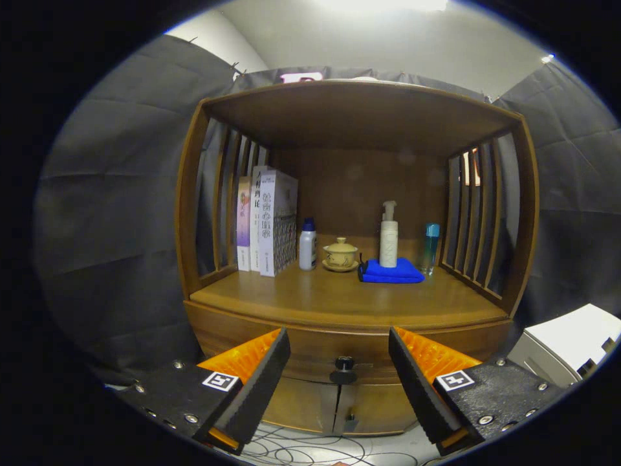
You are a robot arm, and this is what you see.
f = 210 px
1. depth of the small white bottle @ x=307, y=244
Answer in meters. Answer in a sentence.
In camera coordinates, the small white bottle @ x=307, y=244 has a depth of 0.472 m.
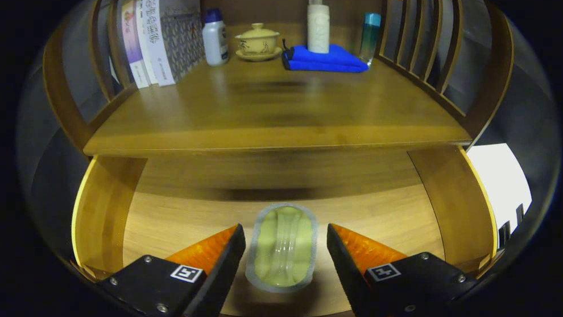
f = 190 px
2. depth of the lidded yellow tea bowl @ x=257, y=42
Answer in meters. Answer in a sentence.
In camera coordinates, the lidded yellow tea bowl @ x=257, y=42 has a depth of 0.248 m.
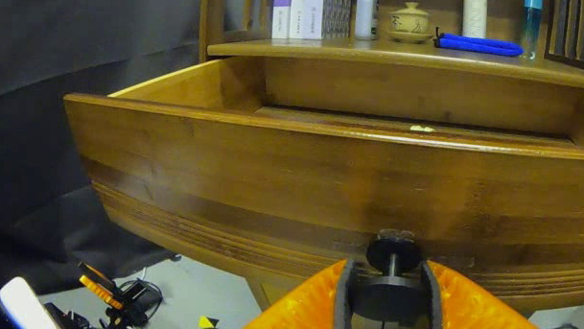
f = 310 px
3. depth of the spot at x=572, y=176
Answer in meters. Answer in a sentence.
In camera coordinates, the spot at x=572, y=176 has a depth of 0.095 m.
